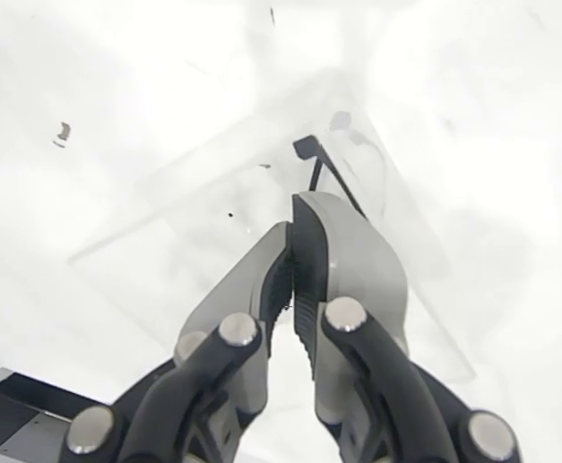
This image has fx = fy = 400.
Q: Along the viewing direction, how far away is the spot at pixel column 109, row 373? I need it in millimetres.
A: Approx. 250 millimetres
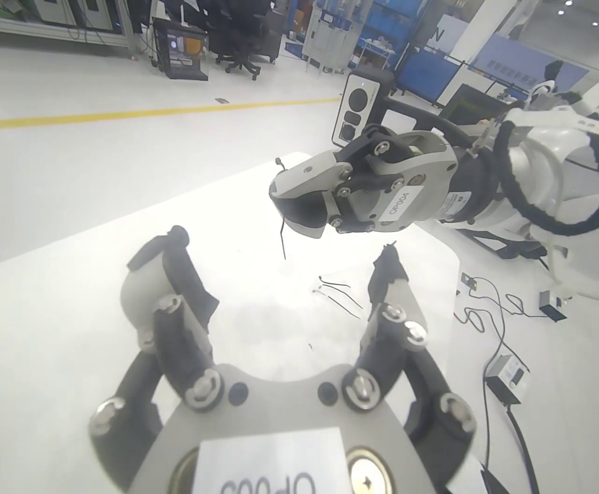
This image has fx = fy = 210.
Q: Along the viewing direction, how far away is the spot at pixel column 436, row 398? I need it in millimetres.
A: Approx. 70 millimetres
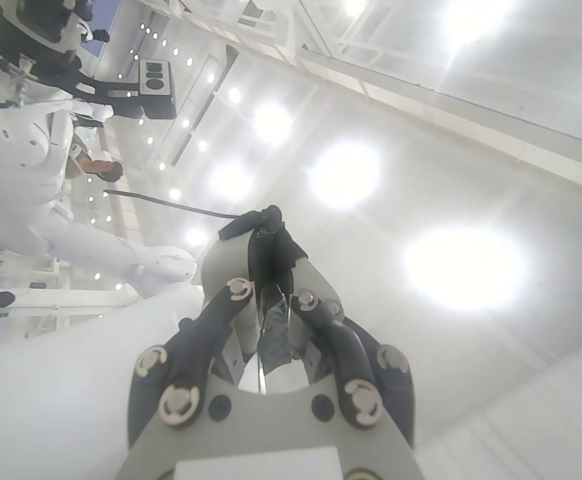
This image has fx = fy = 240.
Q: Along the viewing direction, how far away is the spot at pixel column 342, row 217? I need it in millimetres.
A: Approx. 2970 millimetres
